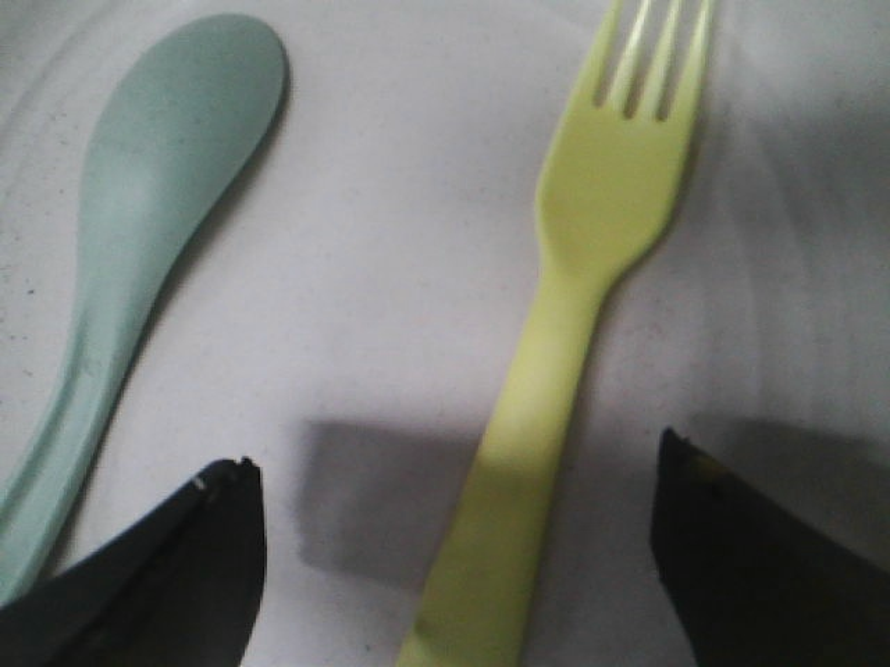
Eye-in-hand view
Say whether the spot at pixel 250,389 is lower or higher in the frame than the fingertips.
In the frame, the spot at pixel 250,389 appears higher than the fingertips.

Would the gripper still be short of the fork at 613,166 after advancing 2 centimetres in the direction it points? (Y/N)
Y

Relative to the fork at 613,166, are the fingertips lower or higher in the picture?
The fingertips are lower in the picture.

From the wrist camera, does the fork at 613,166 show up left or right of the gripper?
Should be right.

